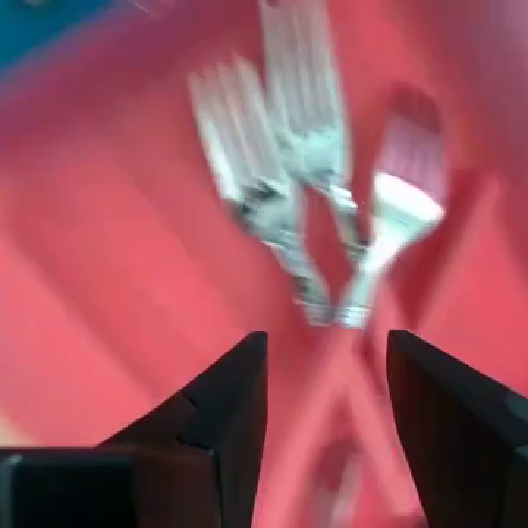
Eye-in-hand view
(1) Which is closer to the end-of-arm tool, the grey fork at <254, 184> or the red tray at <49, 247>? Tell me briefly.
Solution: Closest is the grey fork.
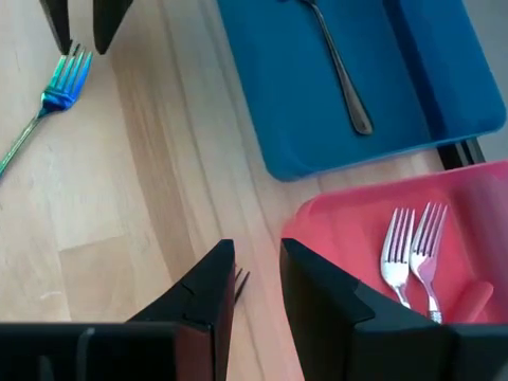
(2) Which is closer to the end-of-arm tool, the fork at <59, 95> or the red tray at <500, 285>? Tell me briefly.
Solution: Closest is the fork.
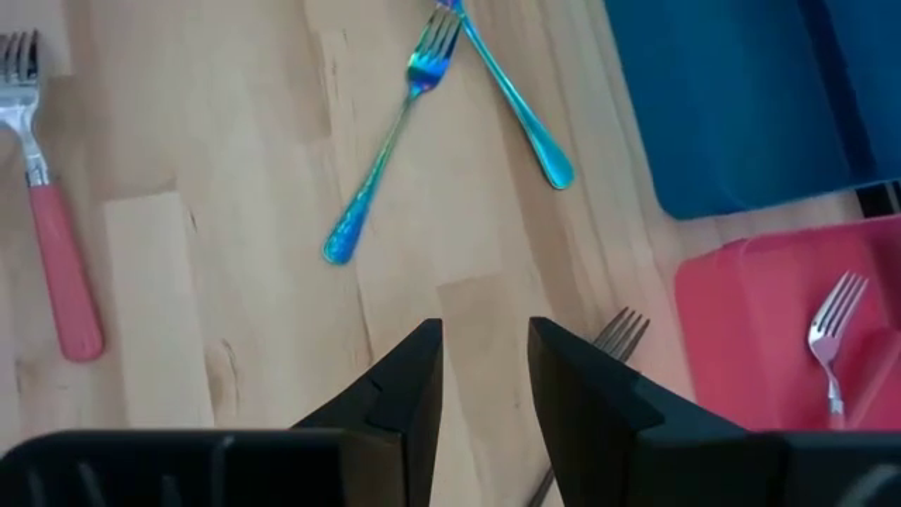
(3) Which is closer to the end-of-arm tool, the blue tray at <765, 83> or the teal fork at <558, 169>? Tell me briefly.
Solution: Closest is the teal fork.
